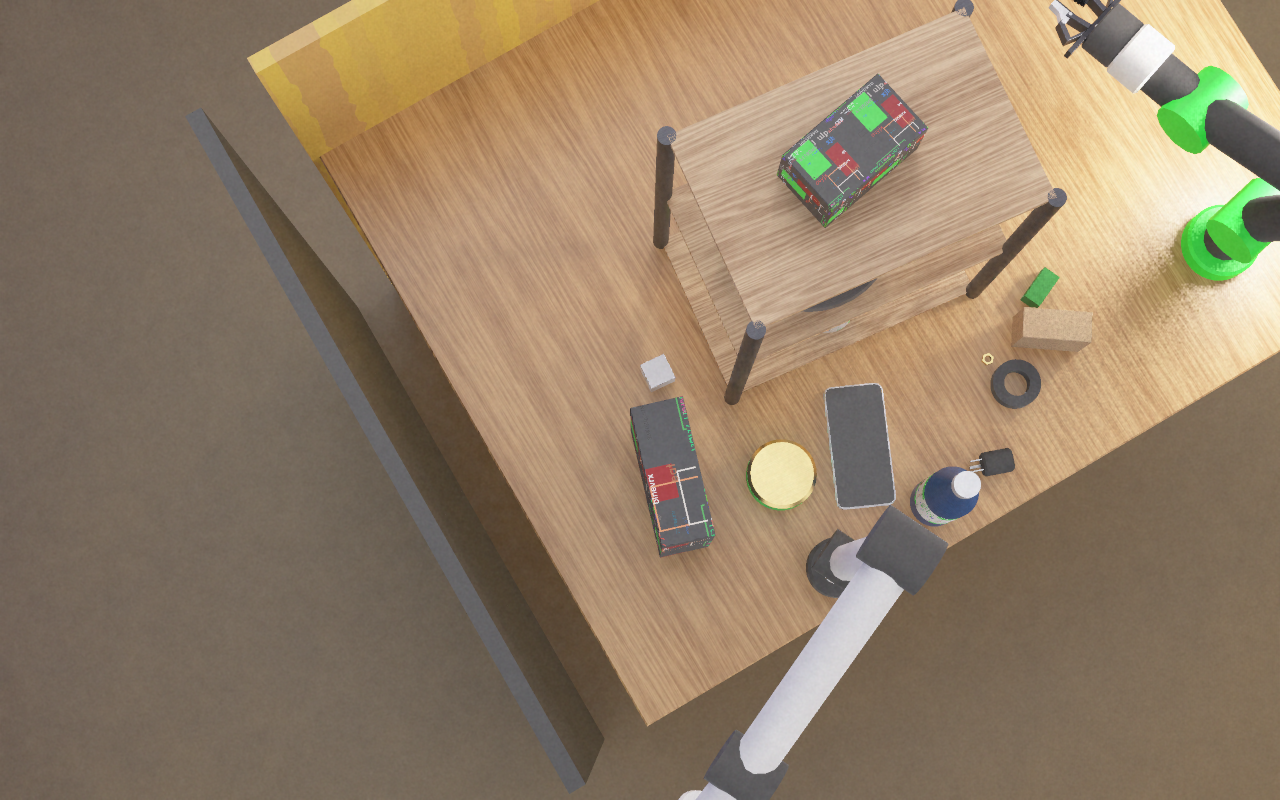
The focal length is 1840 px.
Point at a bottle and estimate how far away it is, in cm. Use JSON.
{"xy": [945, 496], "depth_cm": 209.8}
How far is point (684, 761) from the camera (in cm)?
308.1
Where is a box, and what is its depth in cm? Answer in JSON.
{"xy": [1052, 329], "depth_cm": 223.0}
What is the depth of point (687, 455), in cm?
206.8
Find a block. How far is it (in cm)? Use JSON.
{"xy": [1040, 288], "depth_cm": 228.1}
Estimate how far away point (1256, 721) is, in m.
3.092
